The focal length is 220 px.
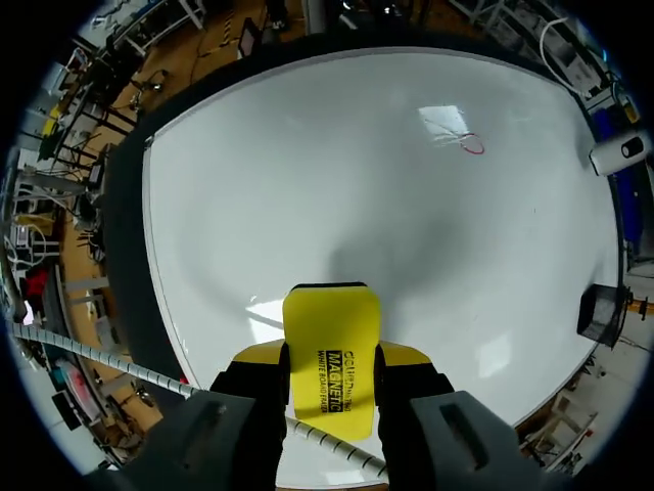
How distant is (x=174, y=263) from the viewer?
0.187 meters

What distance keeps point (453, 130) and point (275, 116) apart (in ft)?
0.592

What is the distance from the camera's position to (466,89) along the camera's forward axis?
0.165 meters

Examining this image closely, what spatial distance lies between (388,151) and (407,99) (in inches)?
2.81

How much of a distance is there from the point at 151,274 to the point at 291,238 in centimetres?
18.6

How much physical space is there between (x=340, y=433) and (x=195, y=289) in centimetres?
18.4

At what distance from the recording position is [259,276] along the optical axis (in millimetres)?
181

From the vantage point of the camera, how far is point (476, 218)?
6.63 inches

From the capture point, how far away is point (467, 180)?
0.553 ft

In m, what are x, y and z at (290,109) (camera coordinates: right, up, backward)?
(-0.042, 0.140, -0.180)

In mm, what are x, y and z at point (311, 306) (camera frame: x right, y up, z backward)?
(-10, -25, -94)

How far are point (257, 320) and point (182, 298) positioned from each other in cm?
9.3

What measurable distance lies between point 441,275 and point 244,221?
18.2 cm

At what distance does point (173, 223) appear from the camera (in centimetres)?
18.7

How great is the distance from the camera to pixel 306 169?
0.585 feet

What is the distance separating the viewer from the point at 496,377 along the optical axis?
0.166 metres

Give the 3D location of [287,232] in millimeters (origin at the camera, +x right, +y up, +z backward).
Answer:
(-38, 15, -179)

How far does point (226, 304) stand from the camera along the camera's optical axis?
0.183m
